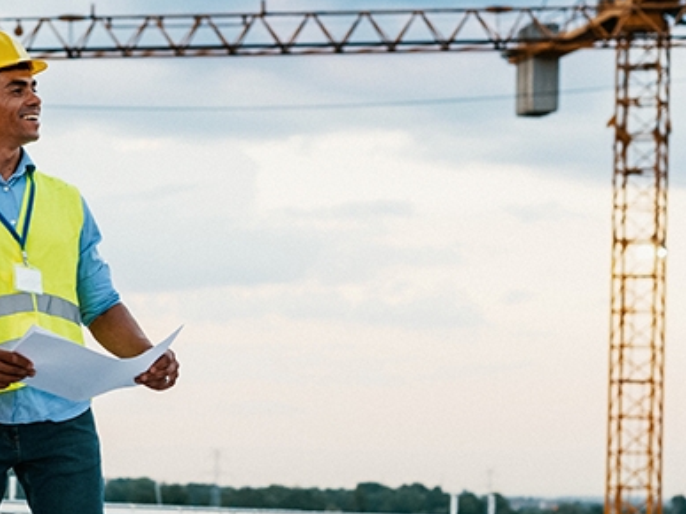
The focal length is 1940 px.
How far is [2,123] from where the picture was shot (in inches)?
147

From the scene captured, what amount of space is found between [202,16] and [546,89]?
8.79 metres

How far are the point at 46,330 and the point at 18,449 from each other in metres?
0.32

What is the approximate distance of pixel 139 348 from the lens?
392 centimetres

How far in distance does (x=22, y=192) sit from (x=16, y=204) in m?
0.04

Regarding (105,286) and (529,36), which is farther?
(529,36)

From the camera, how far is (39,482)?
3649mm

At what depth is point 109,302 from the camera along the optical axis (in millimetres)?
3914

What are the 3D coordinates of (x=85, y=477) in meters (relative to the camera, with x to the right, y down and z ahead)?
(-0.49, 0.42, 3.66)

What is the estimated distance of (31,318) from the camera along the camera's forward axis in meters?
3.64

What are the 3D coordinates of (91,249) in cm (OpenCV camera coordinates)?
(-51, -2, 392)

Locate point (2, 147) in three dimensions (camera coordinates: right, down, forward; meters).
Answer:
(-0.66, -0.21, 3.75)

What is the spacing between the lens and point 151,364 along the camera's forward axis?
140 inches

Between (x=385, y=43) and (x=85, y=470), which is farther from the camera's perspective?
(x=385, y=43)

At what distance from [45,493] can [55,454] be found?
0.08m

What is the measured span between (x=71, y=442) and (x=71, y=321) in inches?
9.8

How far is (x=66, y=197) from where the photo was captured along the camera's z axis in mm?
3851

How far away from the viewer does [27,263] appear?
3.68 meters

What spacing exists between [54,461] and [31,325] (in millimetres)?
264

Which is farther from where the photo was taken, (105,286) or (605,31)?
(605,31)

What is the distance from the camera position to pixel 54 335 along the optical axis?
3.41 metres
